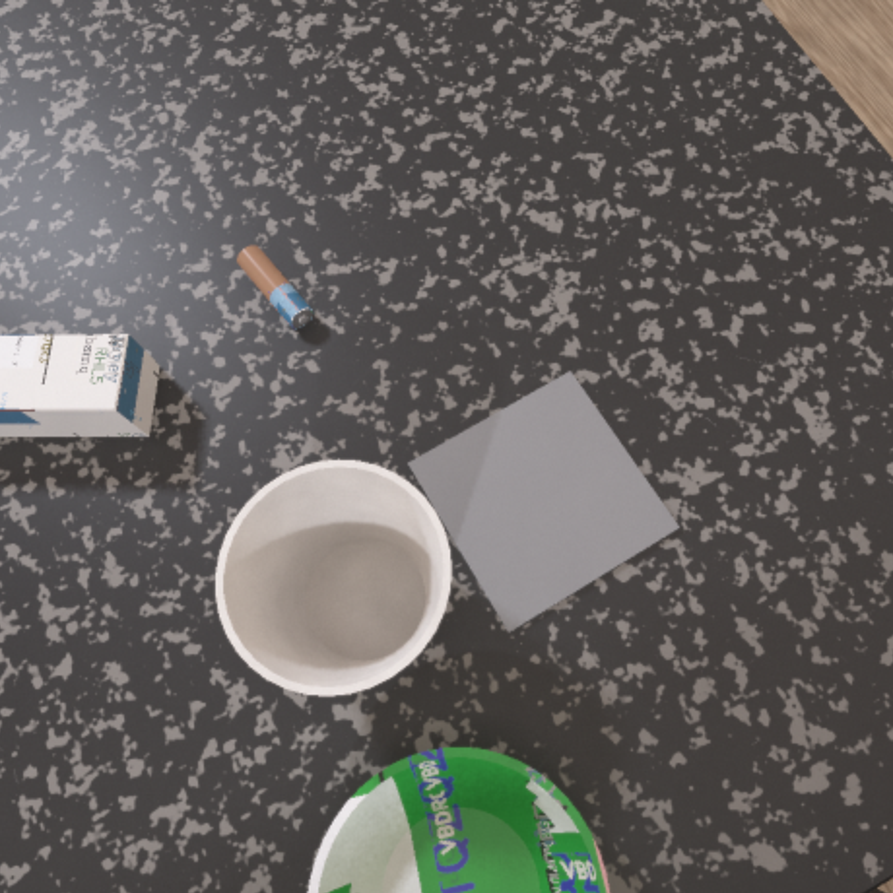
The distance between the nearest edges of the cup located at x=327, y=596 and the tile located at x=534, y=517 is 17 millimeters.
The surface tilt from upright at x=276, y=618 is 10°.
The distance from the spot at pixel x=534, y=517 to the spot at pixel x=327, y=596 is 105 millimeters.
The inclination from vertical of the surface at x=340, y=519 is 10°.
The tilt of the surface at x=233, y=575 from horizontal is 79°.
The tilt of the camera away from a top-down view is 19°.
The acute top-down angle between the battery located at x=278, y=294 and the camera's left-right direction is 51°.
